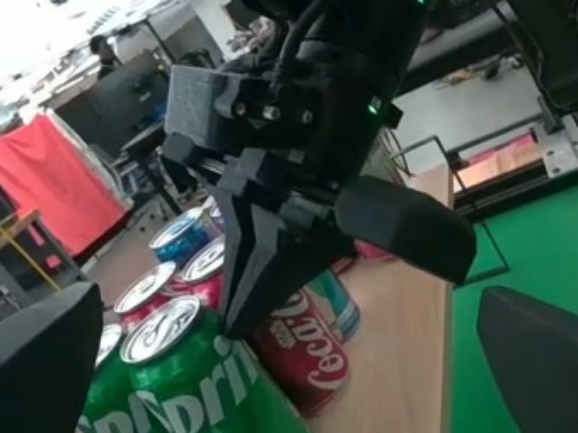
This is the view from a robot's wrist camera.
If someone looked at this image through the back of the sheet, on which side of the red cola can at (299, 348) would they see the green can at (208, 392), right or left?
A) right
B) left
A) right

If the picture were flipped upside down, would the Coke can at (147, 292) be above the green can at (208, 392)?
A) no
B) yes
A) no

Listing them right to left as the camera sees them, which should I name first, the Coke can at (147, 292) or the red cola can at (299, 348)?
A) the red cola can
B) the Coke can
A) the red cola can

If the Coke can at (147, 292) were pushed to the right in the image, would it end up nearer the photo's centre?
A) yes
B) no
A) yes

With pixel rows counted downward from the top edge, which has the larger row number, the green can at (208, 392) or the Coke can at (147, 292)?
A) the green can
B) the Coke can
A) the green can

